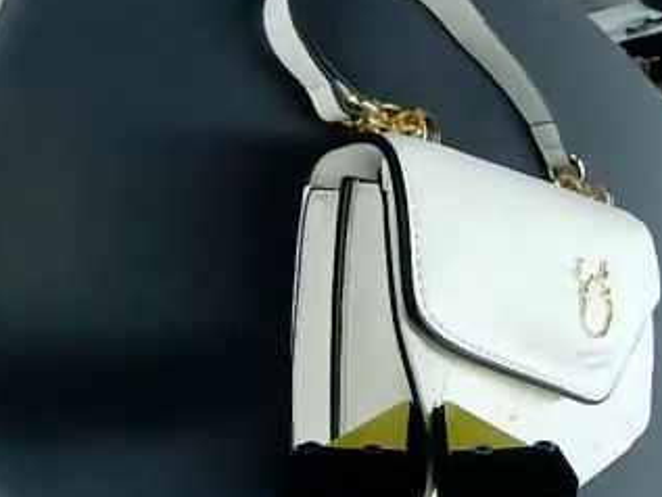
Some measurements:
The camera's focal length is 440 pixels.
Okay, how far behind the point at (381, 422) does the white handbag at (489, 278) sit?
2.0 cm

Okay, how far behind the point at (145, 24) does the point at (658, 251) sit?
22.7 cm

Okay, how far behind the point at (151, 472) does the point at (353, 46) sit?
4.3 cm

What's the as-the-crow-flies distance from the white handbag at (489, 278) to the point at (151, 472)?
12.3 cm

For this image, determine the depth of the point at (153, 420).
12.4 cm

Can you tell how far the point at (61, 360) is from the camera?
11.1 cm

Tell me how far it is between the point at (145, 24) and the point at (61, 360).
10.5 cm

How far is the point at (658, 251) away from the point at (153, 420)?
44.3 cm

